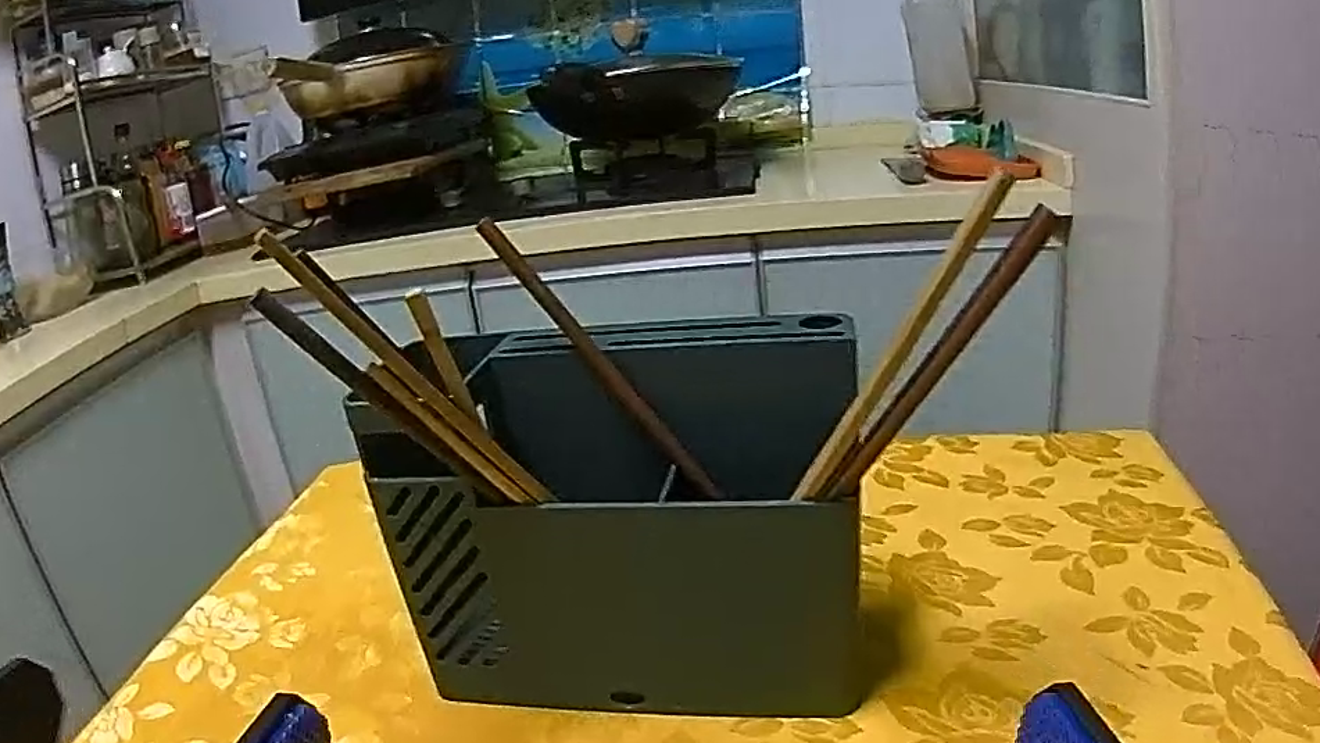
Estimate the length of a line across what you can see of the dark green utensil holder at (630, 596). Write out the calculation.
Real span ≈ 17.3 cm
Edge pixels: (600, 329), (611, 709)
Span in the image = √((611 − 600)² + (709 − 329)²) = 380 px
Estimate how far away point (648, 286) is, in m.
1.028
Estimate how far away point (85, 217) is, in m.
1.164
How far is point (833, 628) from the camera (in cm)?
34.3
